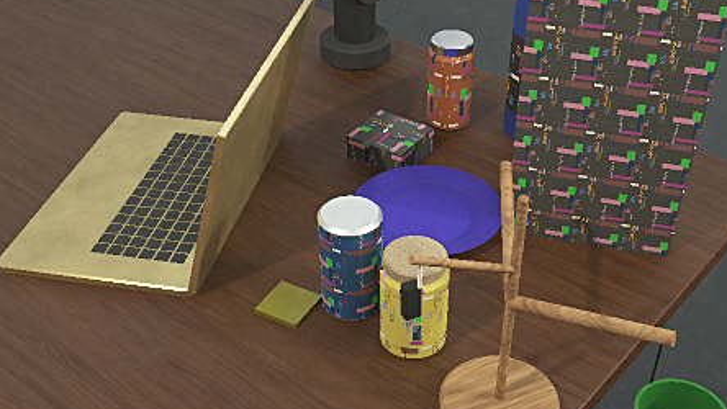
### What's the distance from my viewpoint to the plug at (410, 305)?
Approx. 70.7 cm.

### Give an estimate of the distance between the box at (614, 95) and the laptop at (161, 188).
Approx. 56.0 cm.

### For this image, is the spot at (197, 17) less than 240 cm away from the camera? Answer yes or no.
Yes.

### Based on this photo, what's the distance between the can at (351, 256) and the spot at (197, 17)?
Approx. 82.0 cm.

### Between the laptop at (161, 188) and the can at (351, 256), which is further from where the shot was taken?
The laptop.

### Can you tell how much farther the camera is from the spot at (77, 177) than from the box at (614, 95)?
Approx. 22.4 cm.

### What is the true 3D distance from the spot at (46, 233) to the plug at (410, 305)?
Approx. 54.1 cm.

